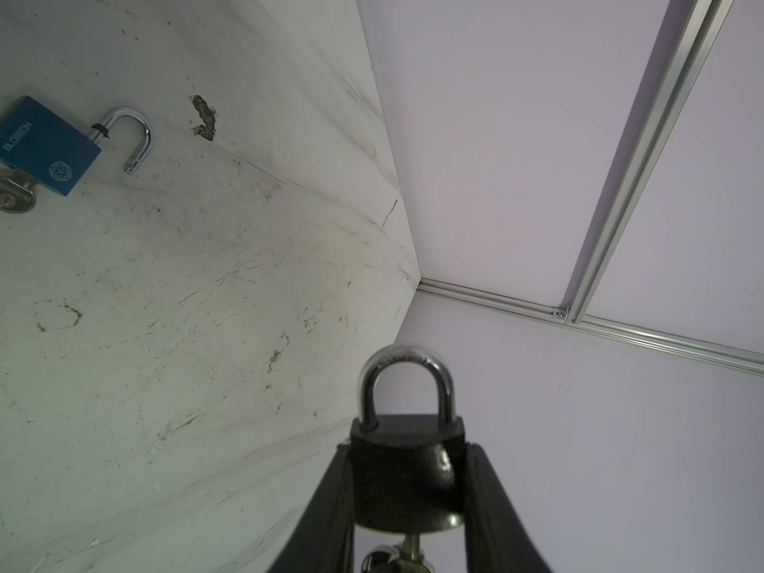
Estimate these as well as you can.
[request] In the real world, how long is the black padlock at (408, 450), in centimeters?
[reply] It's 4.7 centimeters long.
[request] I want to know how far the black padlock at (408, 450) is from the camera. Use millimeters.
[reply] It's about 85 millimeters away.
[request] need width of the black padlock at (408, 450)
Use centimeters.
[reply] Something like 3.1 centimeters.
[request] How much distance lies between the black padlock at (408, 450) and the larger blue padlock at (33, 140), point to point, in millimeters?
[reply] approx 251 millimeters
